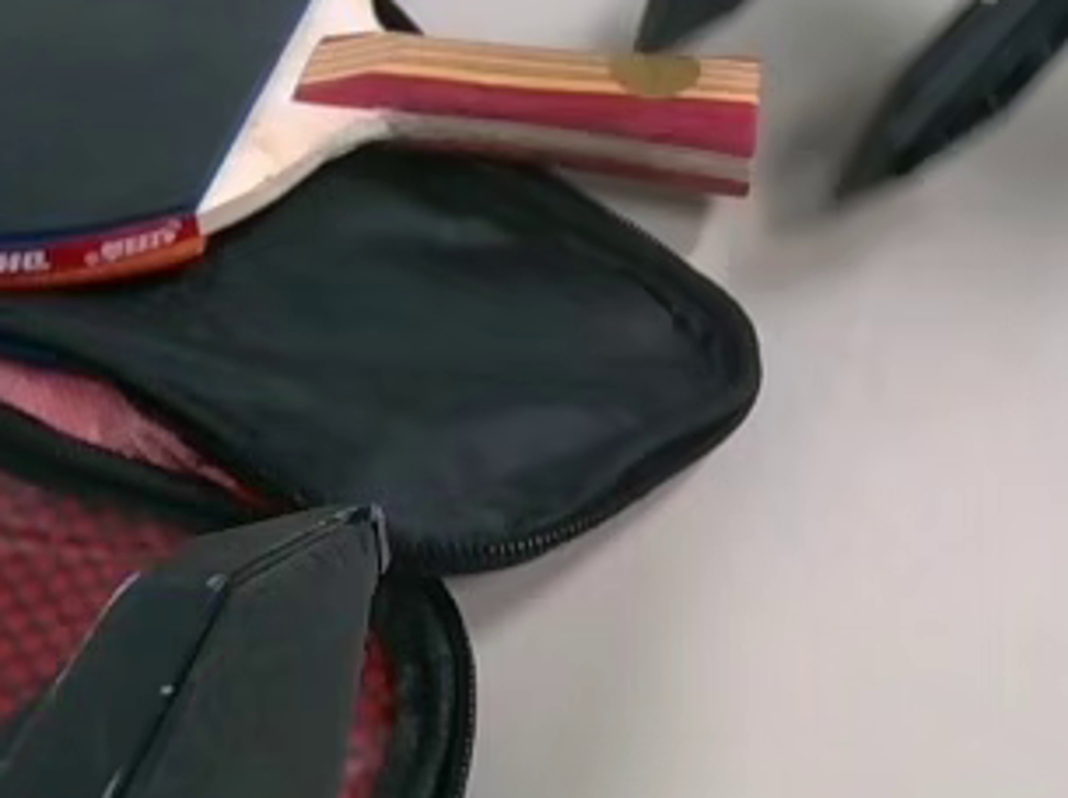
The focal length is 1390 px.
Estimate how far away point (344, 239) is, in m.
0.278
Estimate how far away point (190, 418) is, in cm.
22.7
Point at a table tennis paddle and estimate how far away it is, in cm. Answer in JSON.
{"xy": [8, 61], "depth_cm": 29.6}
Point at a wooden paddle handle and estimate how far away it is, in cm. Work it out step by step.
Pixel: (670, 117)
Opposite edges: (303, 84), (756, 129)
Size in the image = sqrt((756 - 303)^2 + (129 - 84)^2) = 455 px
Physical size ≈ 9.8 cm
Distance = focal length * physical size / size in the image = 1390 * 9.8 / 455 = 29.9 cm
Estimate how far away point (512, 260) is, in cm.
28.5
